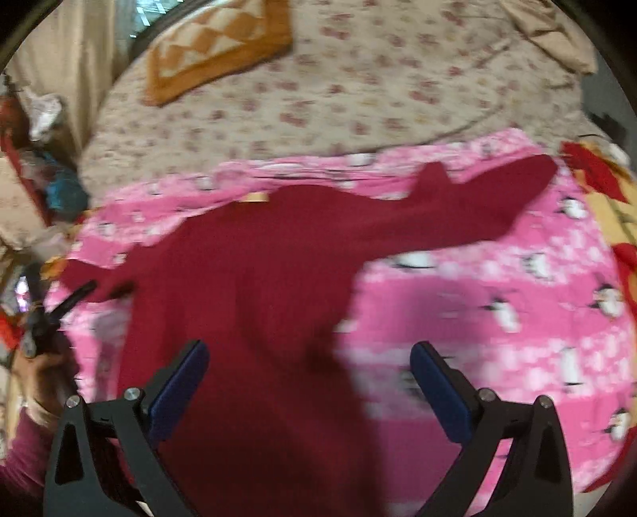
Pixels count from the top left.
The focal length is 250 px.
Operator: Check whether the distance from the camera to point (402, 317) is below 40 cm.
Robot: Yes
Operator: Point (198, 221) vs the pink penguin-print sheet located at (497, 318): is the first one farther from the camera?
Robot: Yes
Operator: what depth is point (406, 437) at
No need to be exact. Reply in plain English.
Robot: The depth at point (406, 437) is 15 cm.
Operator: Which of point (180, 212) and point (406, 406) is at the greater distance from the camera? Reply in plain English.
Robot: Of point (180, 212) and point (406, 406), the camera is farther from point (180, 212).
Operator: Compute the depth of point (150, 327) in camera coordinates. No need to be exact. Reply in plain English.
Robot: The camera sees point (150, 327) at a depth of 29 cm.
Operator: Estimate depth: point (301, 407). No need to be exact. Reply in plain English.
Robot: Relative to the camera, point (301, 407) sits at a depth of 19 cm.
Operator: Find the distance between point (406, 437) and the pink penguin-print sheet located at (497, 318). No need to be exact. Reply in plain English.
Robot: distance from point (406, 437) to the pink penguin-print sheet located at (497, 318) is roughly 14 cm
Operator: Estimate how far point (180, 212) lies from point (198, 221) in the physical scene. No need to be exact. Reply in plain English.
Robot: Going straight from point (198, 221) to point (180, 212) covers 12 cm.
